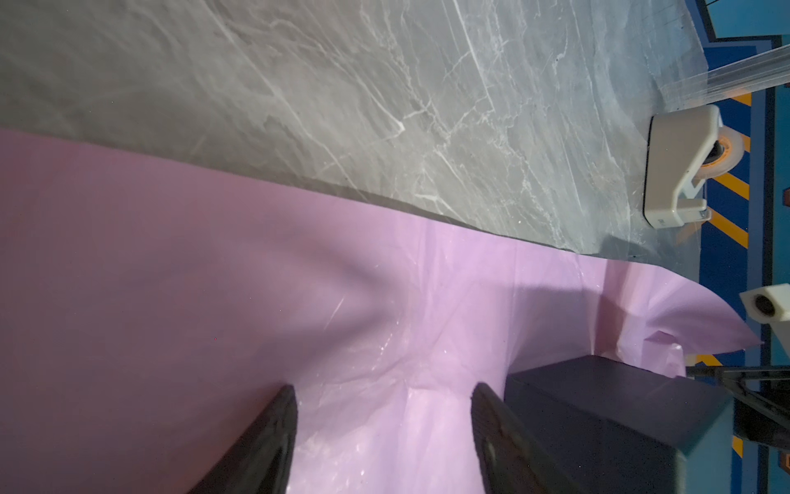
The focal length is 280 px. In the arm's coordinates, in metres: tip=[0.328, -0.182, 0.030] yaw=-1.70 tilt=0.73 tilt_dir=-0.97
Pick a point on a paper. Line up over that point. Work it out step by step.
Paper: pixel (193, 287)
Where the gripper would land: (354, 378)
Offset right in the image: about -0.053 m
Offset up in the image: about 0.038 m
Image right, in the arm's axes = (cos(yaw), sin(yaw)) = (cos(-1.70), sin(-1.70)) = (-0.129, -0.992)
Image up, in the arm's axes = (-sin(yaw), cos(yaw)) = (0.992, -0.129)
Move = offset right * image right + offset up * image up = -0.053 * (-0.129, -0.992) + 0.038 * (0.992, -0.129) = (0.045, 0.048) m
Goal = tip + move = (0.328, -0.182) + (0.045, 0.048) = (0.373, -0.134) m
Length of the move = sqrt(0.045^2 + 0.048^2) = 0.066 m
Already lined up (within 0.02 m)? 0.066 >= 0.02, so no
